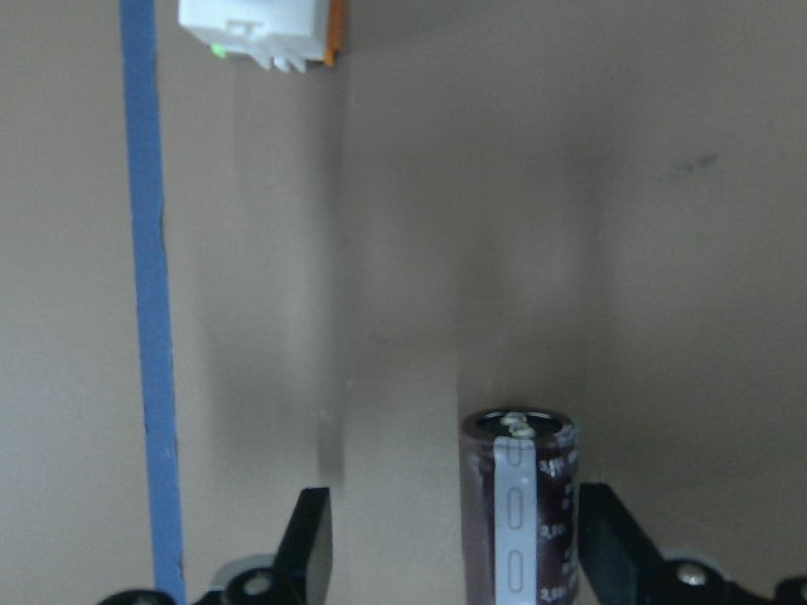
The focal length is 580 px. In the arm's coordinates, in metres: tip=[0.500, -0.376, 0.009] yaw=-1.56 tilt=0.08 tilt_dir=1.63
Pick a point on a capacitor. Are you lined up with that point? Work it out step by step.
Capacitor: pixel (517, 450)
Where the gripper would land: (452, 497)
Gap right in the image ~ 0.015 m
Gap up in the image ~ 0.025 m
Image right, in the arm's axes = (cos(yaw), sin(yaw)) = (cos(-1.56), sin(-1.56)) = (0.011, -1.000)
Image up, in the arm's axes = (-sin(yaw), cos(yaw)) = (1.000, 0.011)
Move = gap right * image right + gap up * image up = 0.015 * (0.011, -1.000) + 0.025 * (1.000, 0.011) = (0.025, -0.015) m
New position = tip + move = (0.500, -0.376) + (0.025, -0.015) = (0.525, -0.391) m
Length of the move = sqrt(0.025**2 + (-0.015)**2) = 0.029 m
Lined up (within 0.02 m)? 0.029 >= 0.02, so no
